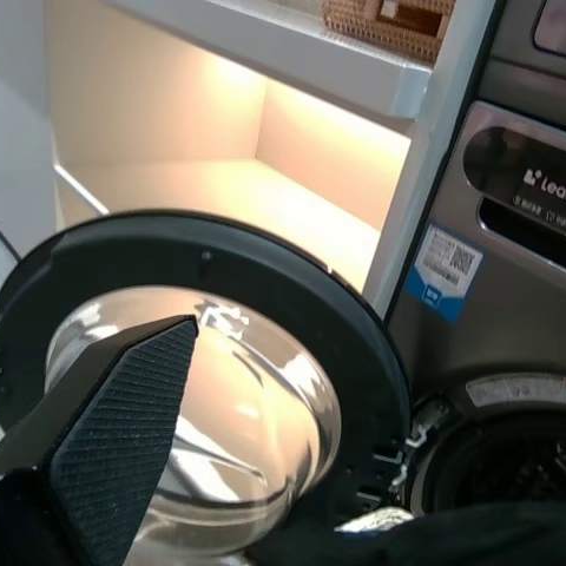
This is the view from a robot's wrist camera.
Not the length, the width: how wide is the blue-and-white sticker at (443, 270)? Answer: 5.5cm
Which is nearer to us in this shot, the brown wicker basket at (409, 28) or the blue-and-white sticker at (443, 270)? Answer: the blue-and-white sticker
